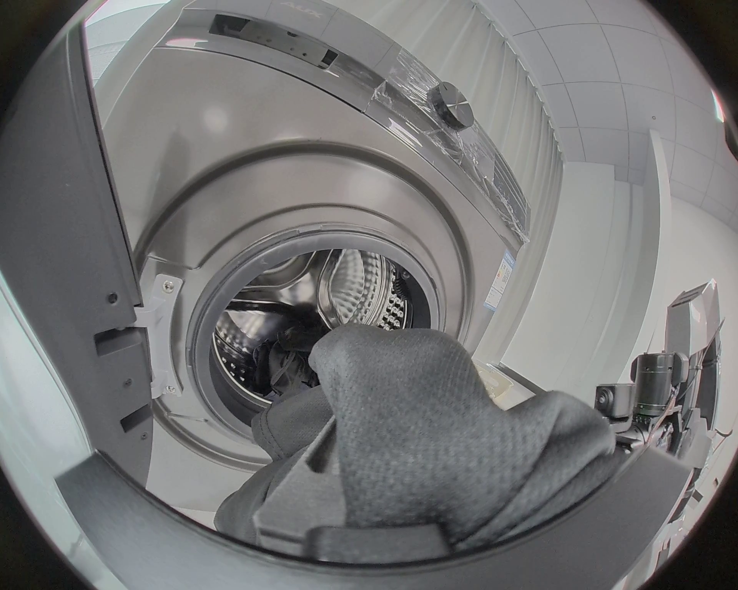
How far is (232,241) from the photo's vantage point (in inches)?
5.39

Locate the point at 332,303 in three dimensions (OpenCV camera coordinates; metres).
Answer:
(-0.091, 0.023, 0.510)

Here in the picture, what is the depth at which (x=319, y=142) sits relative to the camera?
0.133 meters

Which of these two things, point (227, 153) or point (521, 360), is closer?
point (227, 153)

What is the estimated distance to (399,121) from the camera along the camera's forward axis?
5.76 inches

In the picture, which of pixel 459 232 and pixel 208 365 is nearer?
pixel 208 365

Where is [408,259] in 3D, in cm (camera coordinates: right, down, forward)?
(4.4, -3.8, 21.1)

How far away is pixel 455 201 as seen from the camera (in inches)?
8.30

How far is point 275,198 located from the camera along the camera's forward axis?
140 mm

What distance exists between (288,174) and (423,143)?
0.437 feet

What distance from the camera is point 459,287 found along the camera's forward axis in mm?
276

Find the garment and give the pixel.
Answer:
(447,429)

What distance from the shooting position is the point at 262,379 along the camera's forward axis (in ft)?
1.174

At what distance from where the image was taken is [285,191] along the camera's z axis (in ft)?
0.463

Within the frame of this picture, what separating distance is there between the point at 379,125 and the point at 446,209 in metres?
0.117

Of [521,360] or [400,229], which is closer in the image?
[400,229]

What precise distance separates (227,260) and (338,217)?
3.95 inches

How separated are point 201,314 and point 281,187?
0.409 ft
